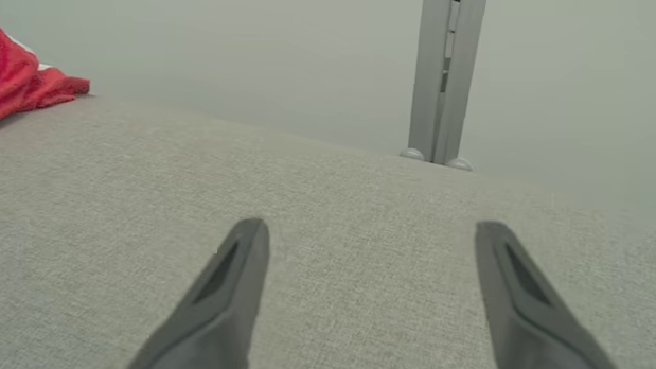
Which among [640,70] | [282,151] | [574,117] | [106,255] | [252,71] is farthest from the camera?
[252,71]

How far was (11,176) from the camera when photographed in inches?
15.44

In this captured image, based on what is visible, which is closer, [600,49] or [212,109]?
[600,49]

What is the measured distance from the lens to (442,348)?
25.2cm

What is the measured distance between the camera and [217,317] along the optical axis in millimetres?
82

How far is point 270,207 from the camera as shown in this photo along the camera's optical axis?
361mm

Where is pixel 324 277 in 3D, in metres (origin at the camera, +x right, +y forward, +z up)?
(-0.001, 0.296, -0.053)

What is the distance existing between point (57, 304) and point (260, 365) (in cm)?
11.7

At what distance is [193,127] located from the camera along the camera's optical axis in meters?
0.50

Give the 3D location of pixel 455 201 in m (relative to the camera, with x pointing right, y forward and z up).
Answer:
(0.094, 0.382, -0.013)

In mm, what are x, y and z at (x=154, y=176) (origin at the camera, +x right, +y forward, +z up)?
(-129, 396, 6)

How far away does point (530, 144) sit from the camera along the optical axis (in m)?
0.69

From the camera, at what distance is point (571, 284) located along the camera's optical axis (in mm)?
298

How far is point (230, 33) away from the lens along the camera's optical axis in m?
0.79

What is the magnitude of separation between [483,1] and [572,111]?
0.18 meters

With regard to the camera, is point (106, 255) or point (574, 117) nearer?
point (106, 255)

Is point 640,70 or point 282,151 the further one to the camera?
point 640,70

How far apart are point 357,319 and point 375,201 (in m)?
0.12

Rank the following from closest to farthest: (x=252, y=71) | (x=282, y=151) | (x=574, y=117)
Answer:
(x=282, y=151) → (x=574, y=117) → (x=252, y=71)

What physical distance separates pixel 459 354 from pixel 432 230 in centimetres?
10.6

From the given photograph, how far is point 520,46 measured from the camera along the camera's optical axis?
64.4 centimetres

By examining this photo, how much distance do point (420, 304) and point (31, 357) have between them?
0.632 feet

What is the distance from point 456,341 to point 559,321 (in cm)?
19.1
